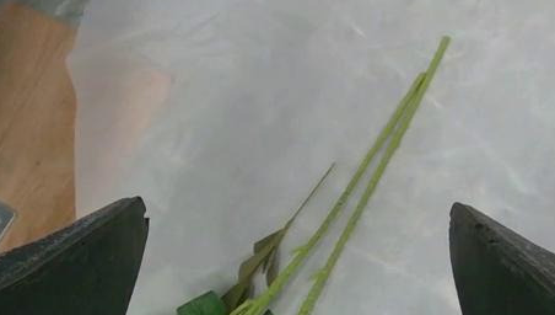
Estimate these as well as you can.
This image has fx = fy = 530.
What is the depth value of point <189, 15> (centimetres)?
49.0 centimeters

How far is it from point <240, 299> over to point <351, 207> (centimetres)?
11.0 centimeters

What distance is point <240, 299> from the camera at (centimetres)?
40.3 centimeters

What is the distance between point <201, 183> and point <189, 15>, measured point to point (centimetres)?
15.9 centimeters

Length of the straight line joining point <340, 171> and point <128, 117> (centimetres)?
19.1 centimeters

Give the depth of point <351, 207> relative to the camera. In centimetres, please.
41.4 centimeters

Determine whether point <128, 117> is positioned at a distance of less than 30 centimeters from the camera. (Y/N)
N

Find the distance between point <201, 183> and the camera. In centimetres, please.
44.7 centimeters

